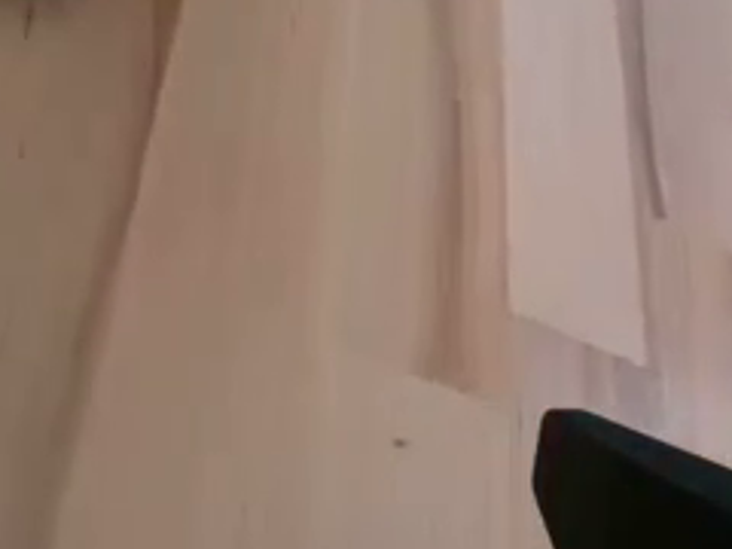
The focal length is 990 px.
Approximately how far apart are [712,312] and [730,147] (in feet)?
0.23

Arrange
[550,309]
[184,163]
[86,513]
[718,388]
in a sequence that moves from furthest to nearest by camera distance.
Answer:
[718,388], [550,309], [184,163], [86,513]

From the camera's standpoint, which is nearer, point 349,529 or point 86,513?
point 86,513

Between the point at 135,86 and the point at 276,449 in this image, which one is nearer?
the point at 276,449

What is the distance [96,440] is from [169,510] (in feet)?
0.06

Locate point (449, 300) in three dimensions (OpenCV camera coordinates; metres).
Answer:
(0.017, 0.006, 0.231)

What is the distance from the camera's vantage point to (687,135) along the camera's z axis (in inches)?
12.55

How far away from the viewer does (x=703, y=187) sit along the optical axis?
0.31 metres

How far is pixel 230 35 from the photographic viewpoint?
0.755 feet

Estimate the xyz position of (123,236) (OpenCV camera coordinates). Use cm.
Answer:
(-4.7, -0.7, 18.8)

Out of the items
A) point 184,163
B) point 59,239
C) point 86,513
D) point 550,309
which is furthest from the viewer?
point 550,309

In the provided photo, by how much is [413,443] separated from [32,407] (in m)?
0.08

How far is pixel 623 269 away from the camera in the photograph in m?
0.27

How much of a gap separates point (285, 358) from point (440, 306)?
0.05 meters

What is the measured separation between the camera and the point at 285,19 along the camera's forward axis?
0.24 metres

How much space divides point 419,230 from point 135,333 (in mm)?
81

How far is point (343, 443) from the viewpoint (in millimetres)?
196

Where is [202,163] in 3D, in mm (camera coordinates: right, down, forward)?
(-35, -24, 207)

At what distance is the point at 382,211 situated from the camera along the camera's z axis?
0.23m

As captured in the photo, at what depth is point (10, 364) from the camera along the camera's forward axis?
0.532ft

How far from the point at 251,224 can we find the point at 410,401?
0.05 m

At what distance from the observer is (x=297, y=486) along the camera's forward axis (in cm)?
18.5

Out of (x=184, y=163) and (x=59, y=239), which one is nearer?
(x=59, y=239)
